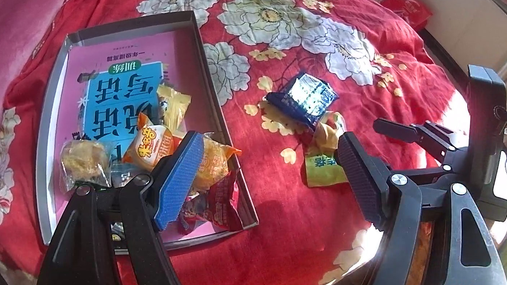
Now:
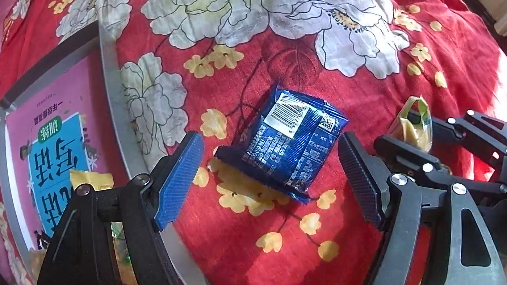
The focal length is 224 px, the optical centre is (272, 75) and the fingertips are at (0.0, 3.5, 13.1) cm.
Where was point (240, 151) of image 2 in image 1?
[281, 96]
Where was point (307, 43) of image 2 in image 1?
[321, 57]
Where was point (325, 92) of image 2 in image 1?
[327, 82]
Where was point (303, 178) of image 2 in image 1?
[313, 114]
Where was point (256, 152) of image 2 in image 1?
[289, 98]
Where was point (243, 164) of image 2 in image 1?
[281, 103]
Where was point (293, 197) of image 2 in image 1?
[306, 126]
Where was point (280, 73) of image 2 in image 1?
[304, 67]
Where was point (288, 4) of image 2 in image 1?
[312, 35]
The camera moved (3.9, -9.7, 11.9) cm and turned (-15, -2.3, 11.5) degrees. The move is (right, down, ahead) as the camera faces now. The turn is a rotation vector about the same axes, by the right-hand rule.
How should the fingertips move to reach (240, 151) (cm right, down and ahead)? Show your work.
In image 1: (281, 96)
Lens distortion: small
With the camera's turn undone = (281, 96) rotated by (15, 2.3, -11.5) degrees = (288, 34)
Shift in y = 34 - 151 = -117 px
Pixels from centre = 34 - 75 = -41 px
Depth = (focal length * move down - pixels from centre * move ahead) / shift = (224 * (-9.7) - (-41) * 11.9) / (-117) = (-2172.8 - (-487.9)) / (-117) = -1684.9 / (-117) = 14.4 cm
Right of the camera: about -2.2 cm
Down from the camera: about 5.1 cm
From the fingertips = (right, down, depth) - fingertips = (-2.2, 5.1, 14.4) - (0.0, 3.5, 13.1) = (-2.2, 1.6, 1.3) cm
Between the fingers? no
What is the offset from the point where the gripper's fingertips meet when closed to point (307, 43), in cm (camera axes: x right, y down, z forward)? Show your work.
In image 1: (321, 57)
Lens distortion: small
With the camera's turn undone = (321, 57) rotated by (15, 2.3, -11.5) degrees = (323, -16)
Shift in y = -16 - 43 = -59 px
Pixels from centre = -16 - 75 = -91 px
Depth = (focal length * move down - pixels from centre * move ahead) / shift = (224 * (-9.7) - (-91) * 11.9) / (-59) = (-2172.8 - (-1082.9)) / (-59) = -1089.9 / (-59) = 18.5 cm
Right of the camera = (x - centre x) * depth / focal length = (307 - 272) * 18.5 / 224 = 2.9 cm
Down from the camera = (y - centre y) * depth / focal length = (43 - 75) * 18.5 / 224 = -2.6 cm
From the fingertips = (right, down, depth) - fingertips = (2.9, -2.6, 18.5) - (0.0, 3.5, 13.1) = (2.9, -6.1, 5.4) cm
Between the fingers? no
